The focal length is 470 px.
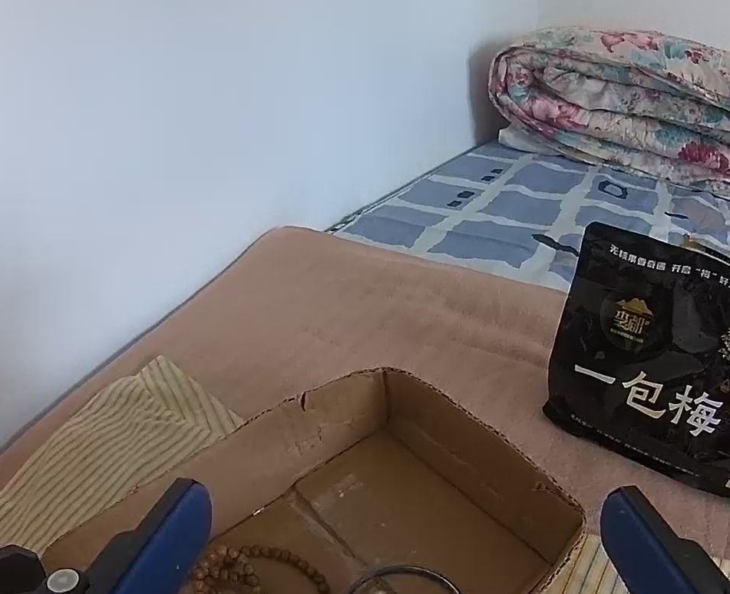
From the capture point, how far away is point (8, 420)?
355 mm

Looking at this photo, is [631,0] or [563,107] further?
[631,0]

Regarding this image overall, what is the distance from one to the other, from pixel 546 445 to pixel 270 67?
51.7 centimetres

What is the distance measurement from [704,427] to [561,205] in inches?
21.08

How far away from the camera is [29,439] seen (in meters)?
0.344

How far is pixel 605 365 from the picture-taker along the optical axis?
285mm

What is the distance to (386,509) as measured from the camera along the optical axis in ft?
0.886

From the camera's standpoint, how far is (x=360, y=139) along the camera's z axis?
2.371 feet

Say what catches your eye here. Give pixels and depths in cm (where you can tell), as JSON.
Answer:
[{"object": "dark bangle", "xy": [398, 569]}, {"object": "black snack pouch", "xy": [713, 381], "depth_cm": 24.3}, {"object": "open cardboard box", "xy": [475, 427], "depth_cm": 25.3}]

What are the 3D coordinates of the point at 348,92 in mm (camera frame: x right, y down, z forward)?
(-28, -310, 670)

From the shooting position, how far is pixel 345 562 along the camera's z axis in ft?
0.792

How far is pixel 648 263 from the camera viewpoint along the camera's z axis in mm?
264

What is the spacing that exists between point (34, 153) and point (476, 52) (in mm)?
934

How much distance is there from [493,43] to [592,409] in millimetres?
1035

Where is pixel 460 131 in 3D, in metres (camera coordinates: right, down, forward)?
(0.206, -0.374, 0.998)

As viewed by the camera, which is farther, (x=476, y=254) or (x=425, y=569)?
(x=476, y=254)

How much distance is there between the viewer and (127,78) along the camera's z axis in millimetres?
388

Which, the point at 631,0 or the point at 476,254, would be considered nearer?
the point at 476,254
